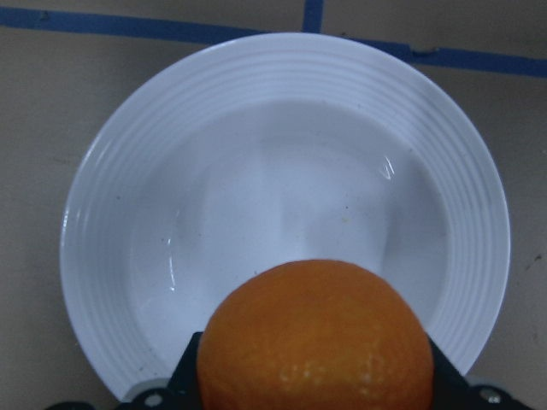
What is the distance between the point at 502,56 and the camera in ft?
0.64

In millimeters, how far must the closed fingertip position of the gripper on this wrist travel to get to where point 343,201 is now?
75

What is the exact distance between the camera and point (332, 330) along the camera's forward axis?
0.375ft

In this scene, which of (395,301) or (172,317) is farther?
(172,317)

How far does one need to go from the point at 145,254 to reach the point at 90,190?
40mm

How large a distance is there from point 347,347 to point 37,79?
0.18 meters

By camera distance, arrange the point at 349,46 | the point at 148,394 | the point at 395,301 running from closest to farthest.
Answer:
the point at 148,394 → the point at 395,301 → the point at 349,46

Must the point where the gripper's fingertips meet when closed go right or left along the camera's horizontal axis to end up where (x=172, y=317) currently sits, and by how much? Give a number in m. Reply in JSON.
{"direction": "left", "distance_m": 0.065}

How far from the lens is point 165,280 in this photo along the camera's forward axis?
199mm

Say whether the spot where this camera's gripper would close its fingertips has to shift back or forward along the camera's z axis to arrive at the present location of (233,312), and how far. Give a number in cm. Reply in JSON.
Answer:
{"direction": "back", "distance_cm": 3.1}

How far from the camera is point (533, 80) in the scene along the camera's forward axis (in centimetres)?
19.9

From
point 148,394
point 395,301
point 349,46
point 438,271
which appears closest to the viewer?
point 148,394

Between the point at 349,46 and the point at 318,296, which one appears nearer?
the point at 318,296

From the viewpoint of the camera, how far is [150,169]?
18.6 cm

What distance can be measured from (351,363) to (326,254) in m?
0.10

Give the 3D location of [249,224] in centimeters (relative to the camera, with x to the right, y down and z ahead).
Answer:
(-1.4, 1.0, 19.8)

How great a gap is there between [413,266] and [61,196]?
179 millimetres

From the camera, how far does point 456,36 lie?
0.19m

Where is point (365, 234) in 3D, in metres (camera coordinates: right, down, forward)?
(0.046, 0.016, 0.205)

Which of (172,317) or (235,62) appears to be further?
(172,317)

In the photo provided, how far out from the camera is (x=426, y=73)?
195 mm

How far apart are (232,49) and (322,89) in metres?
0.04

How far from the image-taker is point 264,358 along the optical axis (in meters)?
0.11

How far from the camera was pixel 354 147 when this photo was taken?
0.20m

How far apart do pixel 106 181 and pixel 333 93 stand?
0.365 feet

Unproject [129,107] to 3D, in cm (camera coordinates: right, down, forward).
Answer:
(-6.5, -4.3, 17.3)

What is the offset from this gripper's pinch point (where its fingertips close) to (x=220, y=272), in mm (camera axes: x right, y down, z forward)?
(-41, -23, 41)
